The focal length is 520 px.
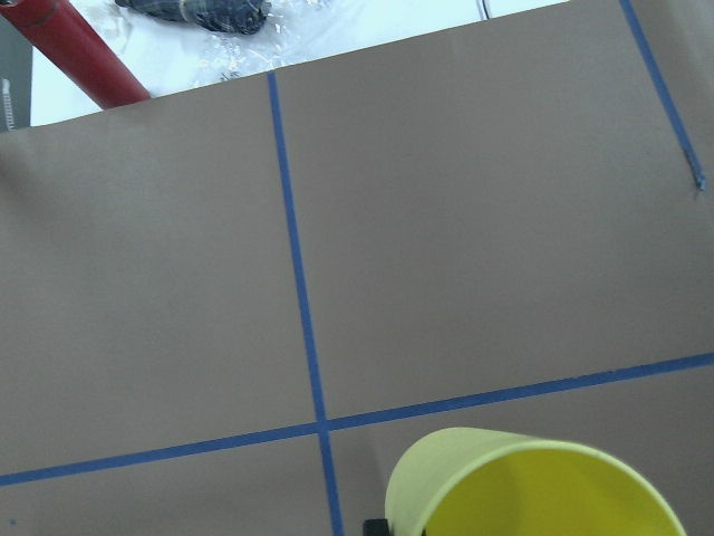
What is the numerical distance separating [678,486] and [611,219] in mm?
241

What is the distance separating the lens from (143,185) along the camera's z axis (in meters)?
0.59

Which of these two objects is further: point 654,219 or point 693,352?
point 654,219

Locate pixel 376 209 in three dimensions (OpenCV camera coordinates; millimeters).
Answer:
(20, -64, 539)

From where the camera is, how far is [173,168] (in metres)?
0.59

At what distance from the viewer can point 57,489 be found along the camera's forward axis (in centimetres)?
50.4

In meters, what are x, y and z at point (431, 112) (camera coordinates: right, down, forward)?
(0.080, -0.172, 0.561)

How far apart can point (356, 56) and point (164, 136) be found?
240 mm

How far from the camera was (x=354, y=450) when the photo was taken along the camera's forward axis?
0.47m

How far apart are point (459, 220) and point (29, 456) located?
1.612 feet

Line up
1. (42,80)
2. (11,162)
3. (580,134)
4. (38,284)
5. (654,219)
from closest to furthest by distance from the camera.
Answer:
(654,219), (580,134), (38,284), (11,162), (42,80)

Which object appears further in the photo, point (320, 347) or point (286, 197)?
point (286, 197)

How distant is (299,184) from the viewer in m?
0.56

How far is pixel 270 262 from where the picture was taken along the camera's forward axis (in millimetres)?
539

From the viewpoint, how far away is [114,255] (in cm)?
56.7

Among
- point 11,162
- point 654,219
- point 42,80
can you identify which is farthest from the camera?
point 42,80

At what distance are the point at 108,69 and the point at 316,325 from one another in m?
0.43

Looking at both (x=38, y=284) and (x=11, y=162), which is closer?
(x=38, y=284)

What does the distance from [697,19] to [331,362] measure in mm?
526

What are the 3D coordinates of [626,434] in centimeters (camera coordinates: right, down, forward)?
(23.2, 14.1, 44.7)

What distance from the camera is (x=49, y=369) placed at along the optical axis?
54.0 cm

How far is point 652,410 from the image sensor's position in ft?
1.48

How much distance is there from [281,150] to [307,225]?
9.6cm
